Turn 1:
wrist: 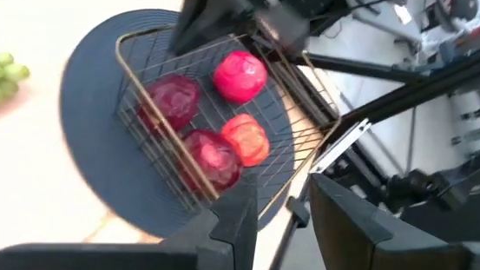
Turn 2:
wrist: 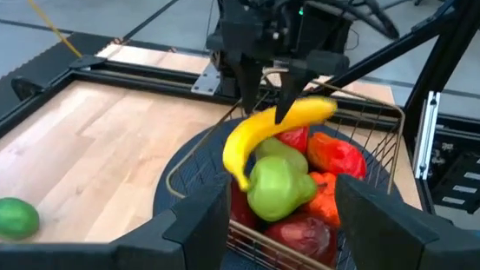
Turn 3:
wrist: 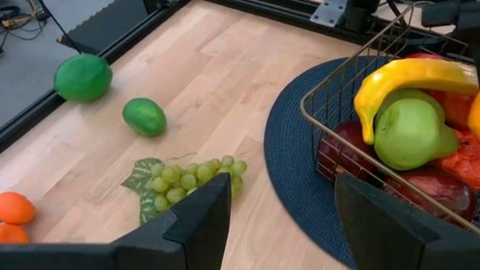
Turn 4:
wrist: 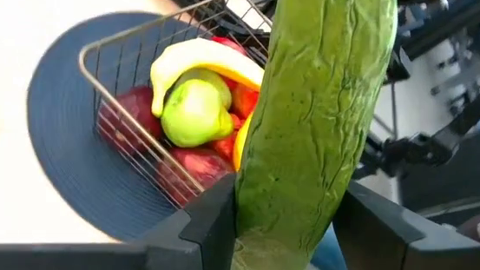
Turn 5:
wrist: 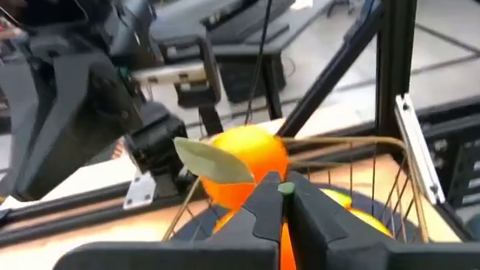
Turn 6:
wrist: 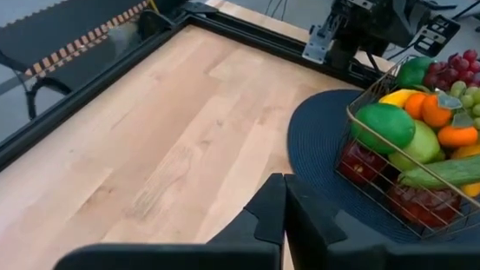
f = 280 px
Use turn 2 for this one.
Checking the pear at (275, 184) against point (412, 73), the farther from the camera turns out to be point (412, 73).
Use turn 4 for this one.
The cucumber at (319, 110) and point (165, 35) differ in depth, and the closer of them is the cucumber at (319, 110).
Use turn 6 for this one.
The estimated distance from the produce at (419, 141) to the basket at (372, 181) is 8.7 cm.
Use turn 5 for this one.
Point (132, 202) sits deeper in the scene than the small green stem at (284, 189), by 37.9 cm.
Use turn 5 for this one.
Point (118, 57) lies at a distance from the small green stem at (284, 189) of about 13.9 cm.
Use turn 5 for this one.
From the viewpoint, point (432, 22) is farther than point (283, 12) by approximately 187.1 cm.
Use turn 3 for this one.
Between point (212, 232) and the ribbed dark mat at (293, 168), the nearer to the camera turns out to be point (212, 232).
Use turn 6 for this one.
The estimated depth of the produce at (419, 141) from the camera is 35.8 cm.
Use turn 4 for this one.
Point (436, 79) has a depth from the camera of 412.7 cm.
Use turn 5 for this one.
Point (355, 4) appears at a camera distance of 386.5 cm.
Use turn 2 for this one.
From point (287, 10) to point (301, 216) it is 22.6 cm.
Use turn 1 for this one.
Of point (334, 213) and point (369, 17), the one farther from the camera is point (369, 17).
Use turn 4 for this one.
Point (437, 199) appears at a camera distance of 184.4 cm.
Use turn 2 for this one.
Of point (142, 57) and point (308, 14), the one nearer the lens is point (308, 14).
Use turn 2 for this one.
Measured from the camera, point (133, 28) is 282.4 cm away.
